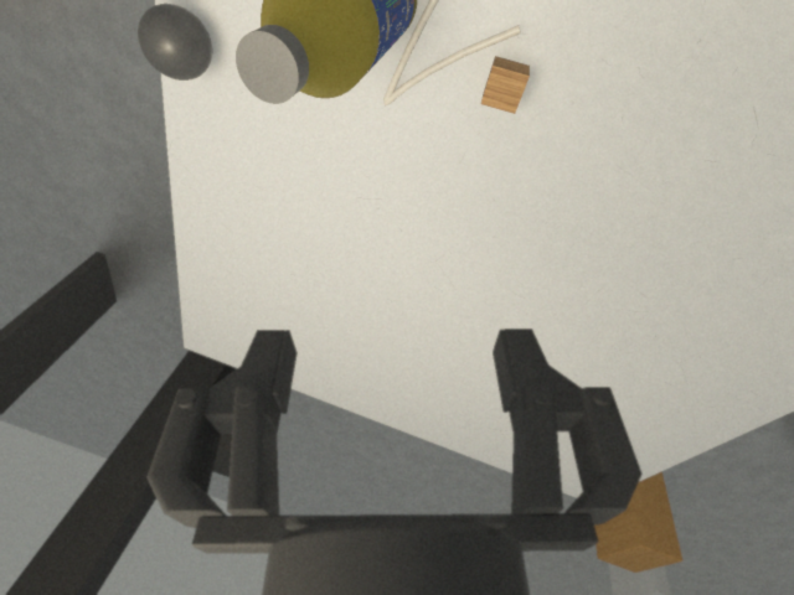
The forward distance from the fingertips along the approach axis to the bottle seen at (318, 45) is 154 mm.
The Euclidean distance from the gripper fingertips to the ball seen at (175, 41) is 354 mm.
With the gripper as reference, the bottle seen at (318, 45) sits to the left.
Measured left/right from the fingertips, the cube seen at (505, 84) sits 87 mm right.
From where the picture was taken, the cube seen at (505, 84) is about 326 mm away.
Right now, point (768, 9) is 365 mm from the gripper tips.
